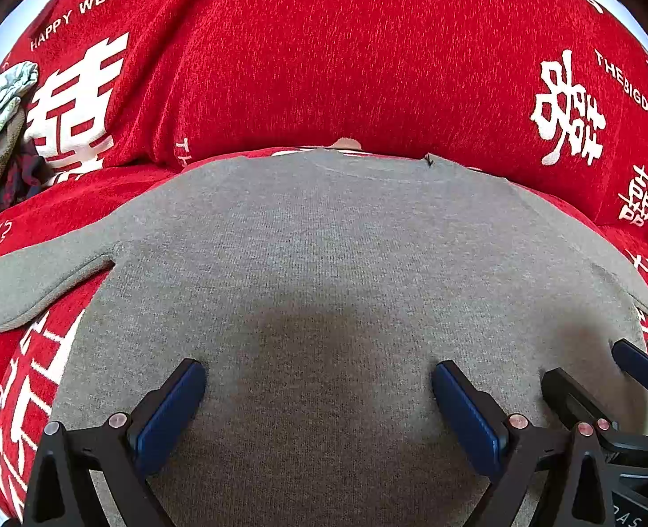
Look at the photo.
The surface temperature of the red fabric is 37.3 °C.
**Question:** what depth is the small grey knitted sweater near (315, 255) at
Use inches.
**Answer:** 6.3 inches

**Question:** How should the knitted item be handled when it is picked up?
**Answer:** Grasp a fold of the fabric gently and lift it slowly so that the knit is not stretched or snagged.

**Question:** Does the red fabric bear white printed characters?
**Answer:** Yes, it does.

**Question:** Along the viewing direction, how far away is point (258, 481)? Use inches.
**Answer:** 2.8 inches

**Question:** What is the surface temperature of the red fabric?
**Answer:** The surface temperature of the red fabric is 37.3 °C.

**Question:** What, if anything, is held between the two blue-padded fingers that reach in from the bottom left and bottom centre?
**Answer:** Nothing; the fingers are wide apart.

